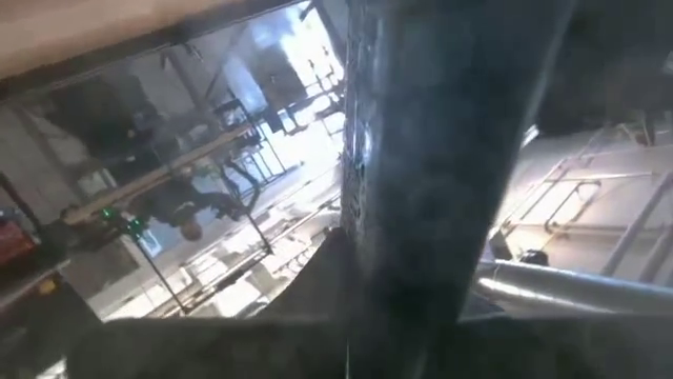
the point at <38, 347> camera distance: 194.0 centimeters
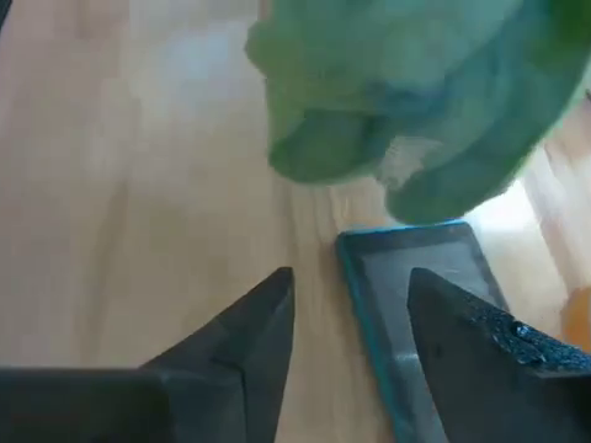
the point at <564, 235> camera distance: 32.5 centimeters
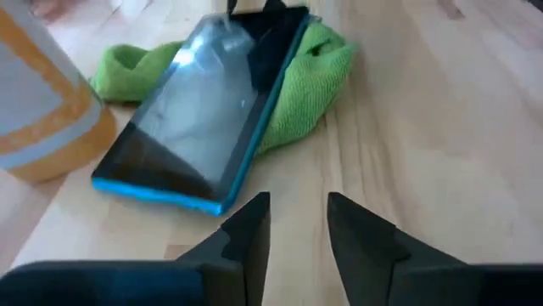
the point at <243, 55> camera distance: 21.8 centimeters
